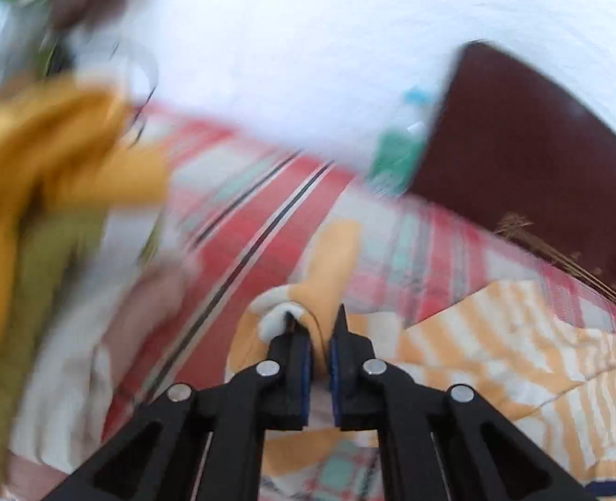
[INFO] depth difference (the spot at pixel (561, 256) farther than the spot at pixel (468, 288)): 5.4 cm
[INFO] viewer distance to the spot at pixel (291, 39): 35.8 cm
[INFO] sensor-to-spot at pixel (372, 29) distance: 30.4 cm
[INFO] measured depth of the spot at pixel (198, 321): 20.2 cm
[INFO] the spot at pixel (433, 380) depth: 17.4 cm
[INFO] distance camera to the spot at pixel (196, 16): 38.3 cm
